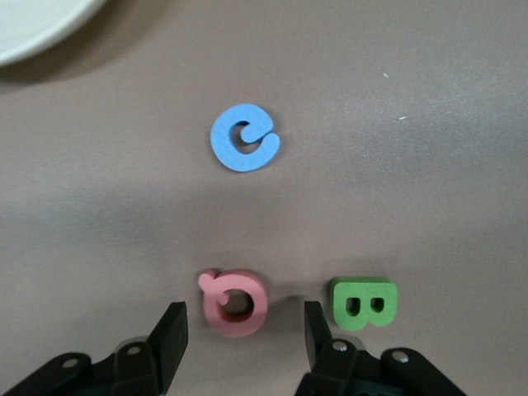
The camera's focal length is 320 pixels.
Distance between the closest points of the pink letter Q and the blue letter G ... 4.9 centimeters
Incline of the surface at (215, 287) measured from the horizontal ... 2 degrees
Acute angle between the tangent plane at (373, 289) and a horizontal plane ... 7 degrees
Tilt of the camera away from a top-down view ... 5 degrees
